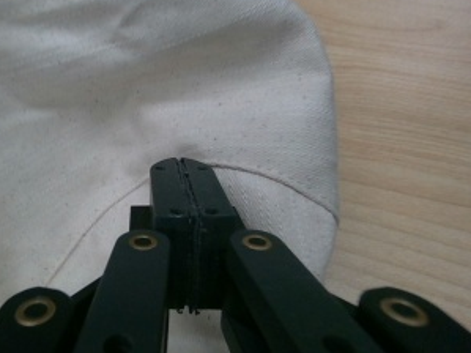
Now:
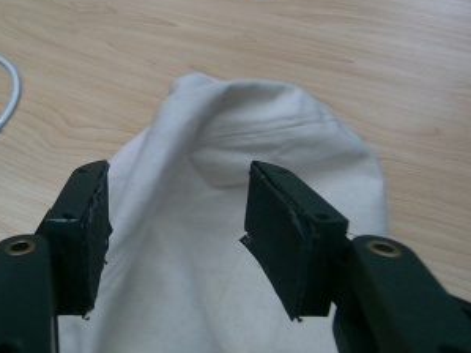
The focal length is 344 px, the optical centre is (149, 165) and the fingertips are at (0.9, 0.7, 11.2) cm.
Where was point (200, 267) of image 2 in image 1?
[6, 246]
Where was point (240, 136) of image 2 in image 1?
out of view
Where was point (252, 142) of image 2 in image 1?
[67, 2]
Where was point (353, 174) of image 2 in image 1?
[276, 68]
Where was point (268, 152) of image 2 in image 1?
[101, 22]
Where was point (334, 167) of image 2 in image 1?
[243, 59]
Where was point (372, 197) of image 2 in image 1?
[307, 105]
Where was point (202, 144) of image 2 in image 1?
out of view
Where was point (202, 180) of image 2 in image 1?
[2, 90]
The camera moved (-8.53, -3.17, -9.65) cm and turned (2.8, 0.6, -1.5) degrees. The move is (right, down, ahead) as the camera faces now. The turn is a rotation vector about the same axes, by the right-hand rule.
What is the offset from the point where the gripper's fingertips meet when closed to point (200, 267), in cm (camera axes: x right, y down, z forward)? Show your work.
Match in image 1: (6, 246)
Lens distortion: small
Corrected for the turn = (6, 246) rotated by (-2.8, -0.6, 1.5) degrees = (-2, 260)
Shift in x = -2 − 200 = -202 px
Pixels from centre = -2 − 149 = -151 px
Depth = (focal length × move right − pixels from centre × move ahead) / shift = (344 × (-8.53) − (-151) × (-9.65)) / (-202) = (-2934.32 − 1457.15) / (-202) = -4391.47 / (-202) = 21.7 cm
Right of the camera = (x − centre x) × depth / focal length = (200 − 149) × 21.7 / 344 = 3.2 cm
Down from the camera = (y − centre y) × depth / focal length = (267 − 165) × 21.7 / 344 = 6.4 cm
Offset = (right, down, depth) − fingertips = (3.2, 6.4, 21.7) − (0.9, 0.7, 11.2) = (2.3, 5.7, 10.5) cm
Is that point where the fingertips would close? no
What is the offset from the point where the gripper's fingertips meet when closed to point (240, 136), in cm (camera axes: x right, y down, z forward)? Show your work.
Match in image 1: out of view, so can't triangulate
Estimated depth ≈ 19.7 cm
Right of the camera = (x − centre x) × depth / focal length = (240 − 149) × 19.7 / 344 = 5.2 cm
Down from the camera = (y − centre y) × depth / focal length = (136 − 165) × 19.7 / 344 = -1.7 cm
Offset = (right, down, depth) − fingertips = (5.2, -1.7, 19.7) − (0.9, 0.7, 11.2) = (4.3, -2.4, 8.5) cm
Is that point where the fingertips would close? no
